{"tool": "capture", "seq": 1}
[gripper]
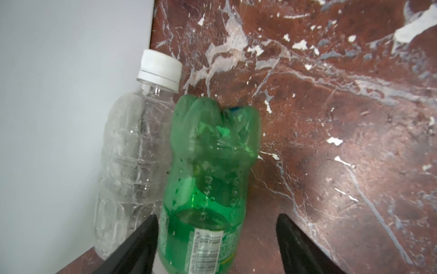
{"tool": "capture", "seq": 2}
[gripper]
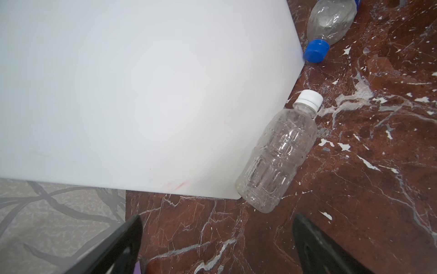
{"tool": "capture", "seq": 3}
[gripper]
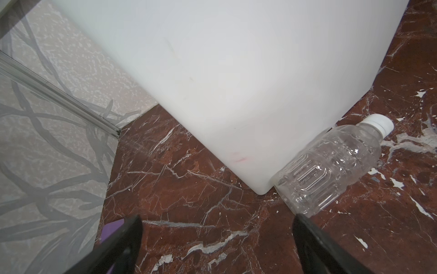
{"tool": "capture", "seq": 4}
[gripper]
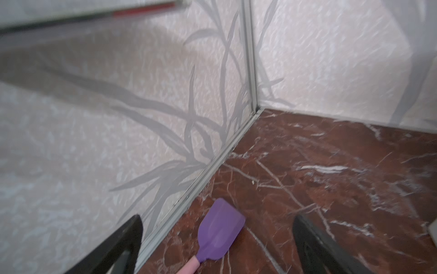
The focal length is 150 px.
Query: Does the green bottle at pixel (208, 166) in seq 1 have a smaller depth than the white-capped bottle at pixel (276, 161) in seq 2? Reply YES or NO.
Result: YES
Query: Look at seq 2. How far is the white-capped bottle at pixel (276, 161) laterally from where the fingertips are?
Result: right by 7.5 centimetres
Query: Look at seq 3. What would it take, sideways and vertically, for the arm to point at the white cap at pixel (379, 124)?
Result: right by 20.6 centimetres and up by 1.3 centimetres
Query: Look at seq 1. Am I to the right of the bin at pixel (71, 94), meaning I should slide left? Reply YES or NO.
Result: YES
